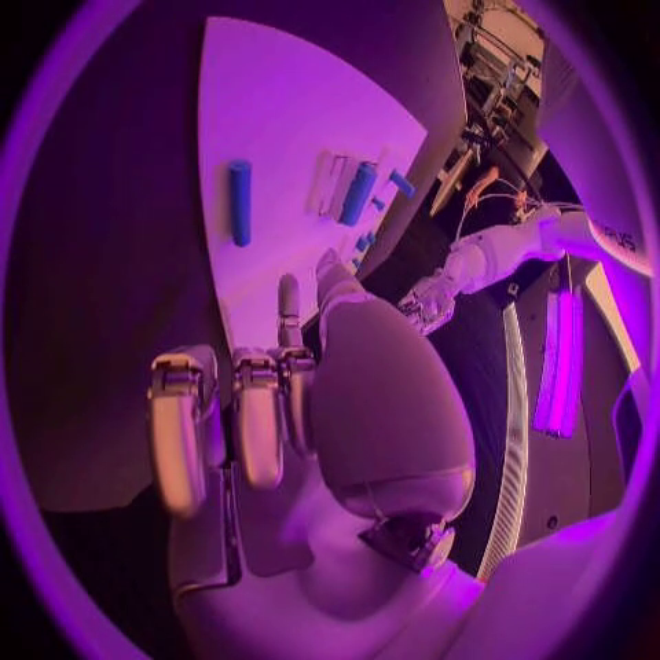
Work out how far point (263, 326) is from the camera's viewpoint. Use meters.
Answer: The depth is 0.264 meters.
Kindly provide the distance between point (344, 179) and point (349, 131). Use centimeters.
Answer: Roughly 4.0 centimeters in a straight line.
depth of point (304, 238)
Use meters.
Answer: Close to 0.208 meters.
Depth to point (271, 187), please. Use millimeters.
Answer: The camera is 126 millimeters from point (271, 187).
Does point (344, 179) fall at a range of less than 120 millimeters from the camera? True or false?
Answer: False
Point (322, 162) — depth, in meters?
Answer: 0.145 meters, roughly.
